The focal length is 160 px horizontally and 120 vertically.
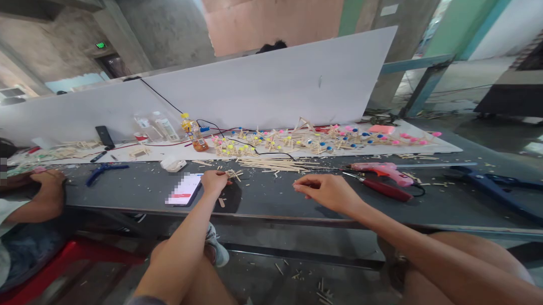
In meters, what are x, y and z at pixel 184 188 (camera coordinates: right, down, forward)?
(-0.281, 0.154, 0.467)

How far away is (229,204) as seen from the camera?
0.408 m

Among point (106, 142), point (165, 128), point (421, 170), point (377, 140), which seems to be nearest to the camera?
point (421, 170)

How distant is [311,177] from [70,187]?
97.3cm

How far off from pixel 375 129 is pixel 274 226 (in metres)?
0.929

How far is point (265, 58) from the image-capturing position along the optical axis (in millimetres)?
634

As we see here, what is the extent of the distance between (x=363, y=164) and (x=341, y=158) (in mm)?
88

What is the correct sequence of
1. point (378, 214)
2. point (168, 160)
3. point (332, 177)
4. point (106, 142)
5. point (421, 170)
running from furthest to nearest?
point (106, 142) → point (168, 160) → point (421, 170) → point (332, 177) → point (378, 214)

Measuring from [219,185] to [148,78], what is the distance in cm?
77.0

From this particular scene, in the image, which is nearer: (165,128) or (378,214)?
(378,214)

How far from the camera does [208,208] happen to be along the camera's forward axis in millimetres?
338

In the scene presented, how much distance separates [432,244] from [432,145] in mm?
482

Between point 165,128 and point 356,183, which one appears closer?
point 356,183

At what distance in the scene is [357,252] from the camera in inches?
36.76

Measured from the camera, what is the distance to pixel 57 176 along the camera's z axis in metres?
0.564

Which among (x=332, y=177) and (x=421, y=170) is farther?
(x=421, y=170)

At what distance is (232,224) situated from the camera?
3.456 feet

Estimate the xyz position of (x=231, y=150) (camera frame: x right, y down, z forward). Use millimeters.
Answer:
(-165, -11, 631)

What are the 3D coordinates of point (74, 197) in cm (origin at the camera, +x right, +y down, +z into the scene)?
(-74.7, 22.7, 46.2)

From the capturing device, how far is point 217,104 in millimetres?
773

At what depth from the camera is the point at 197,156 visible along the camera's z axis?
2.166 ft

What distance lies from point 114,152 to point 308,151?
1.073 meters

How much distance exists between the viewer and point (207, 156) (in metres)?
0.659
